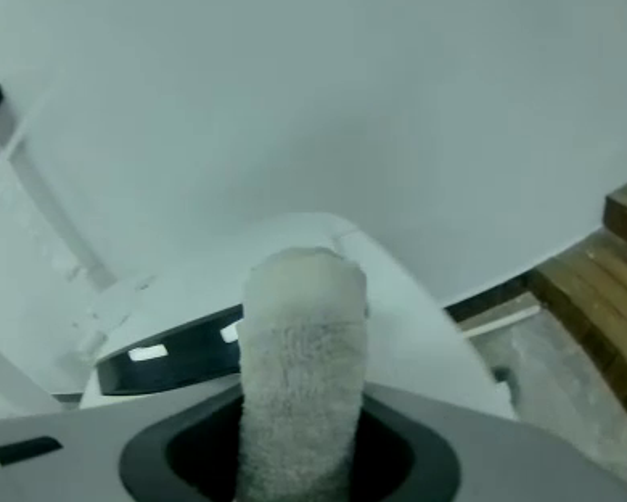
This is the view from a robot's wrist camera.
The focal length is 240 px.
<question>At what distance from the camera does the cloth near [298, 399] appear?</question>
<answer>0.070 m</answer>
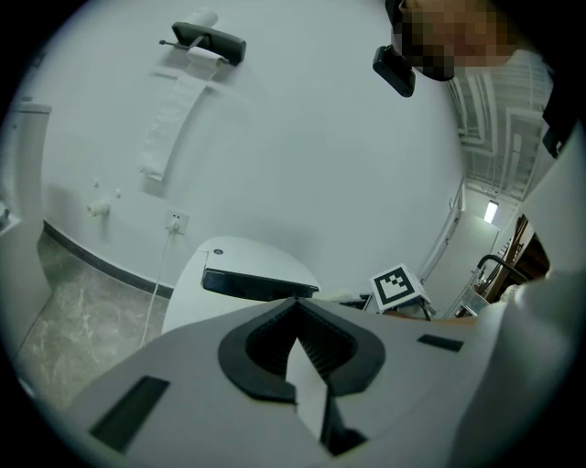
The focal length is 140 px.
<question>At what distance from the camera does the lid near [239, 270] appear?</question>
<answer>0.270 m</answer>
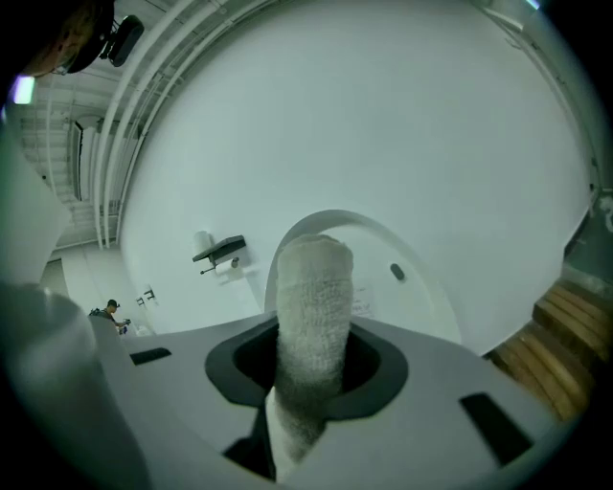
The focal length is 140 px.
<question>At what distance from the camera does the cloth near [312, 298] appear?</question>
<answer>0.075 m</answer>
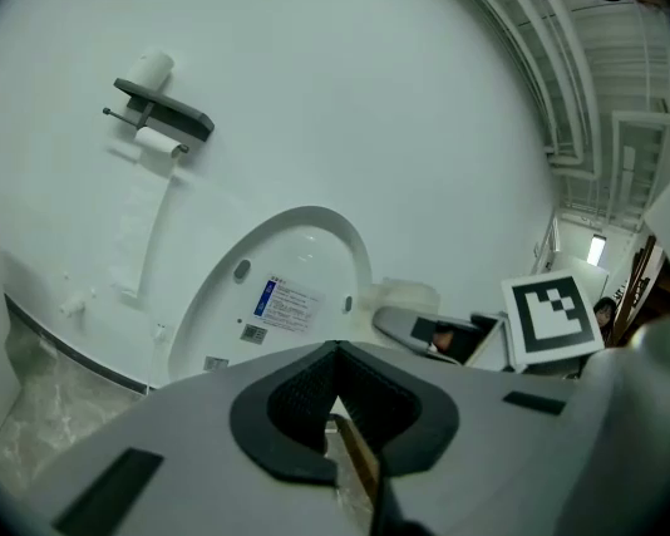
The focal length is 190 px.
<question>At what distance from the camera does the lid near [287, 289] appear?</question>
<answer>0.395 m</answer>
